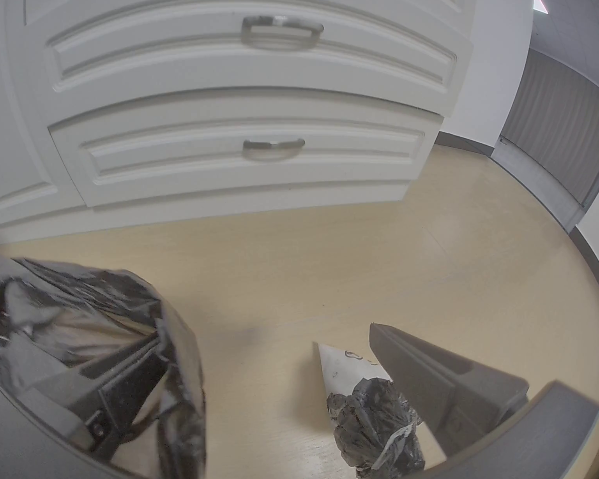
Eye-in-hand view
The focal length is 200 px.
> Please tell me whether pixel x=343, y=337 or pixel x=338, y=194 is farther from the camera.
Of pixel x=343, y=337 and pixel x=338, y=194, the one with the larger depth is pixel x=338, y=194.
> Is pixel x=193, y=67 located more distant from the camera compared to pixel x=148, y=200?
nope
> Please determine how far apart pixel x=343, y=337 and pixel x=285, y=194 are.
A straight line from pixel x=343, y=337 to pixel x=285, y=194 would be 30.1 centimetres long.
> Am I right that pixel x=271, y=131 is closer to the camera than pixel x=285, y=194, or not?
yep
> What's the z-distance of pixel x=105, y=251 from the camera?
Pixel x=105, y=251 lies at roughly 30.9 centimetres from the camera.
